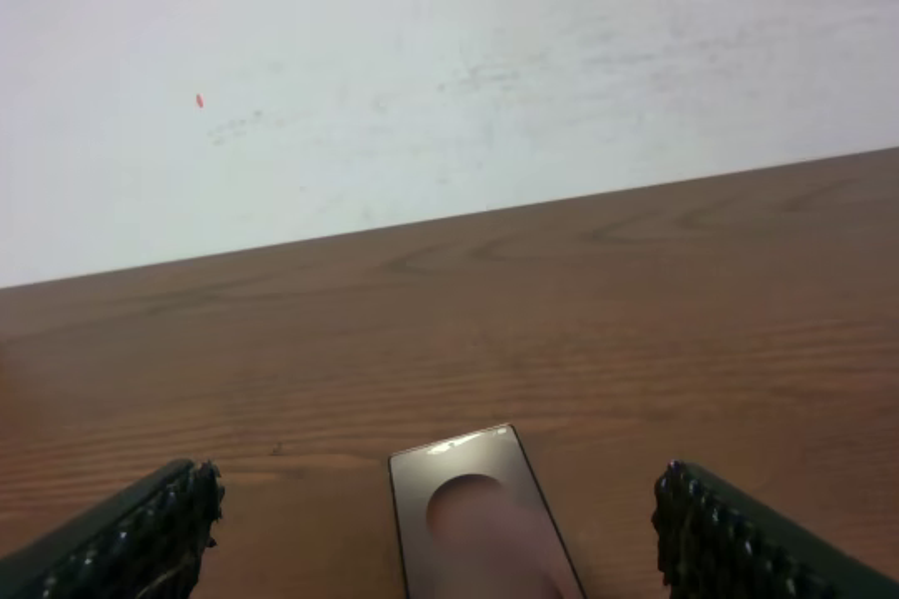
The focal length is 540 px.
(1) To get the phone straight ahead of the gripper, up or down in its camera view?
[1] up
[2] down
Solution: [2] down
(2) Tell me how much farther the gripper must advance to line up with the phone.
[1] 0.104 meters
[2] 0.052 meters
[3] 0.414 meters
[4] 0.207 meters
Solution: [1] 0.104 meters
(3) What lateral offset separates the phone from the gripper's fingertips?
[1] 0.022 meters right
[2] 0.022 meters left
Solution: [1] 0.022 meters right
